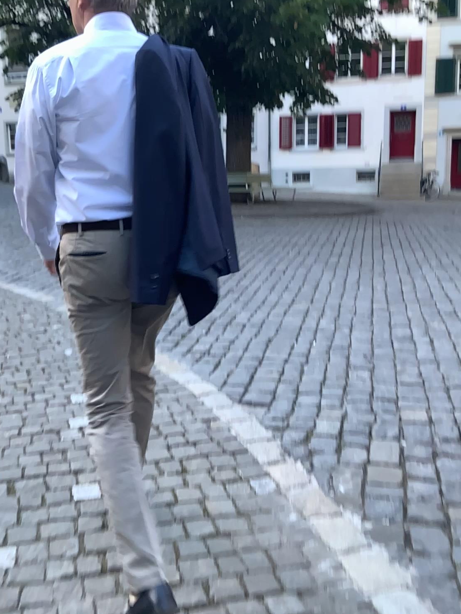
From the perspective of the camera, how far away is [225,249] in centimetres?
172

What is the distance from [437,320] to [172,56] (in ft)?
12.0

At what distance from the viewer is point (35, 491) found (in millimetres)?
2540

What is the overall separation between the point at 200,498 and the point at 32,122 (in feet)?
4.94

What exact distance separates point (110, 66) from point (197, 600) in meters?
1.50

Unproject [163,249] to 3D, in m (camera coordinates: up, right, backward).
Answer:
(0.15, -0.18, -1.75)

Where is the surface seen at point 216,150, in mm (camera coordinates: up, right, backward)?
(434, -39, -1819)

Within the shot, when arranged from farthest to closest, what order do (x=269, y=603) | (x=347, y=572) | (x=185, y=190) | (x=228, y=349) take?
(x=228, y=349)
(x=347, y=572)
(x=269, y=603)
(x=185, y=190)

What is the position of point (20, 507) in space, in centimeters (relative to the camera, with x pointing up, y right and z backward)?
(-72, -76, -243)

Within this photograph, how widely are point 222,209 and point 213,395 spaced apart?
1940 mm

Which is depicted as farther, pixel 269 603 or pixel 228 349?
pixel 228 349

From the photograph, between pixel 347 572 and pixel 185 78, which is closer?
pixel 185 78

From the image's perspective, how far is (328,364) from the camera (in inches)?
159

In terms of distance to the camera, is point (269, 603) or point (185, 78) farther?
point (269, 603)

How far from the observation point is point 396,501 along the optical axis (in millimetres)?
2555

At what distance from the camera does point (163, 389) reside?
3.63 m

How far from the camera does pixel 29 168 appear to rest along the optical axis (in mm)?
1739

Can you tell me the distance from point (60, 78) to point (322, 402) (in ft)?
7.53

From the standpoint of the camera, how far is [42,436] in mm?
3019

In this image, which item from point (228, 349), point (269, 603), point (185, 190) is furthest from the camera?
point (228, 349)

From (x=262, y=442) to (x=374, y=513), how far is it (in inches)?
26.9

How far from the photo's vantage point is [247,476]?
107 inches

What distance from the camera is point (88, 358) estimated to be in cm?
181
